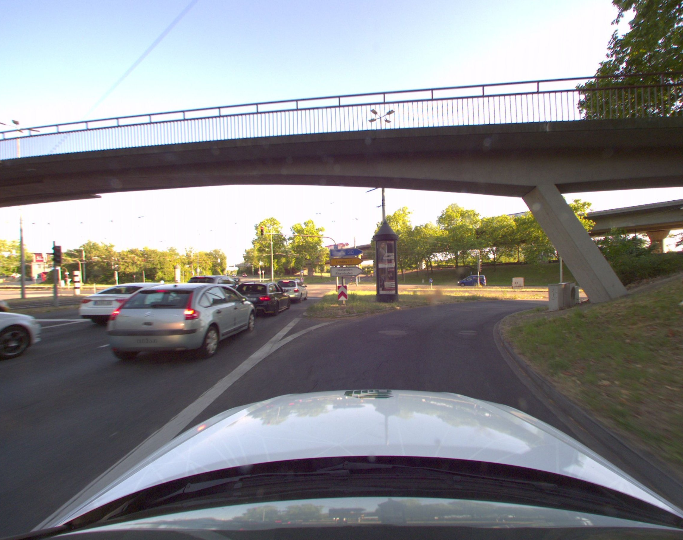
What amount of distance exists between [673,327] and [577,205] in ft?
194

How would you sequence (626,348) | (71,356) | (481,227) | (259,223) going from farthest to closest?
1. (259,223)
2. (481,227)
3. (71,356)
4. (626,348)

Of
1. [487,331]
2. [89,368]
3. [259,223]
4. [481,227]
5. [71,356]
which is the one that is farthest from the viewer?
[259,223]

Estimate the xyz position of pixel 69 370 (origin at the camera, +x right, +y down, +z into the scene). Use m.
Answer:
(-4.84, 1.79, 5.53)

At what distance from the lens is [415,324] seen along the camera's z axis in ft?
34.2

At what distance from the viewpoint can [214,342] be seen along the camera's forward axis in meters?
6.10

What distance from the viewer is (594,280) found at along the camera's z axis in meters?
8.82

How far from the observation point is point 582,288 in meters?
9.75

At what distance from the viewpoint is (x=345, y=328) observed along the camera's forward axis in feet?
31.3

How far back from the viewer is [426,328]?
9.59 metres

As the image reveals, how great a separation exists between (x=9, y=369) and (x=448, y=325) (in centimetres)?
1086

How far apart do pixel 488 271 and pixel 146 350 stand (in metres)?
74.6

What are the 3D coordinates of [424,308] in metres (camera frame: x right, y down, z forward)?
(4.95, 2.23, 16.65)

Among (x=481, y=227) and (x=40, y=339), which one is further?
(x=481, y=227)

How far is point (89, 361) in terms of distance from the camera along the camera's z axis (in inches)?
242

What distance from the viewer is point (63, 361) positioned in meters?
6.11

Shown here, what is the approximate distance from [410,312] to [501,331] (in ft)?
21.8

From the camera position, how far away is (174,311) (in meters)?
5.60

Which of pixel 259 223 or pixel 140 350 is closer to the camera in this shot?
pixel 140 350

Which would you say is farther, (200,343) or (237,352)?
(237,352)

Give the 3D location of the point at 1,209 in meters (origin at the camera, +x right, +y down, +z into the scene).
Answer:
(-22.26, -3.90, 21.08)

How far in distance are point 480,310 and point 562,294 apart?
15.1ft

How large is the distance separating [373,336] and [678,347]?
19.5 feet
